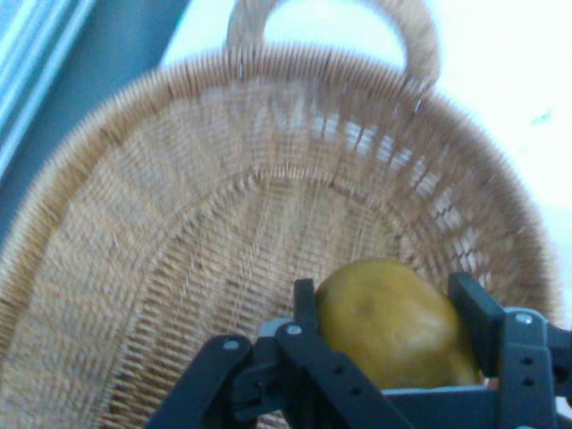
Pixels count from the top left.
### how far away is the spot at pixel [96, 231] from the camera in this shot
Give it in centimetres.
I'd say 30.7 centimetres.

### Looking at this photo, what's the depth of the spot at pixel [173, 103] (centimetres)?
Close to 30.0 centimetres.

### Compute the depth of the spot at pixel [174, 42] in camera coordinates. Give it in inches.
15.0 inches, roughly.

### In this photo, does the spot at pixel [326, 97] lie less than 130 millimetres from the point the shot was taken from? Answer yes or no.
no

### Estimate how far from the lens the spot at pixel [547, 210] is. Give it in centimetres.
It's roughly 32.7 centimetres from the lens.

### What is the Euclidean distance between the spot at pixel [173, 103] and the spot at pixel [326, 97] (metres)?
Around 0.086 metres, point to point.

